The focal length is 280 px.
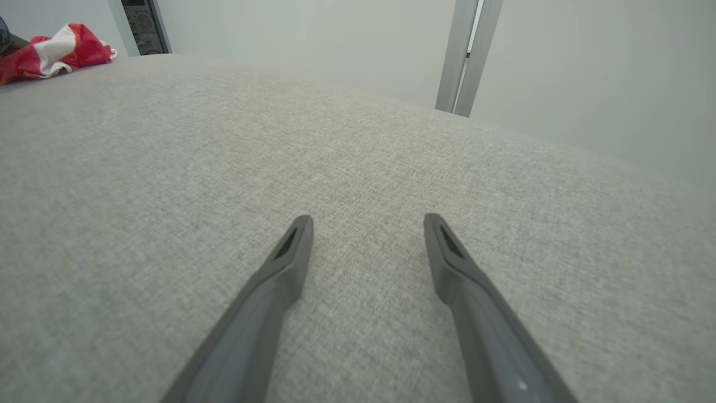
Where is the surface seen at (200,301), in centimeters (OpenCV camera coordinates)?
(-5.1, 3.3, 8.9)

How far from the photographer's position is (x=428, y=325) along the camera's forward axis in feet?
0.279

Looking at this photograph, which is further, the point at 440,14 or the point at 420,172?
the point at 440,14

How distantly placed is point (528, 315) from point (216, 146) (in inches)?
6.81

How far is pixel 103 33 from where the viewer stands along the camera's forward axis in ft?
2.269

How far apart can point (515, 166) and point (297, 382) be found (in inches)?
6.23

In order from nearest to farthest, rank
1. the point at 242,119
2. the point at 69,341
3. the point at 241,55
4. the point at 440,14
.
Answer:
the point at 69,341 → the point at 242,119 → the point at 440,14 → the point at 241,55

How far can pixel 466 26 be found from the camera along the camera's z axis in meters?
0.481

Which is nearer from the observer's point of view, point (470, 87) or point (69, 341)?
point (69, 341)

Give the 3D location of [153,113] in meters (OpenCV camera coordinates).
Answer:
(-0.151, -0.065, 0.200)

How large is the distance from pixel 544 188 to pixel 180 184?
186 mm

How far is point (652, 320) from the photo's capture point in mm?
88

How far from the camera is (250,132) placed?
0.181 meters

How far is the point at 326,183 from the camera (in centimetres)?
13.8

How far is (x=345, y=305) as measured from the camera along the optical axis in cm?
8.9

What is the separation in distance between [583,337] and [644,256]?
6.0cm

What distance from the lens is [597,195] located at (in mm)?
144

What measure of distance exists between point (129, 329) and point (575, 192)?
200mm

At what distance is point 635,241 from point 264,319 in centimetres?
15.4

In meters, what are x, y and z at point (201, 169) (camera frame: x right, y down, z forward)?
(-0.081, -0.016, 0.144)

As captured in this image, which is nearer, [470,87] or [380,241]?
[380,241]

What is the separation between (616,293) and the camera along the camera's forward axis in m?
0.096

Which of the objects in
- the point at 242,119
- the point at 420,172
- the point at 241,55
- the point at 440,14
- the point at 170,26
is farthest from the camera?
the point at 170,26
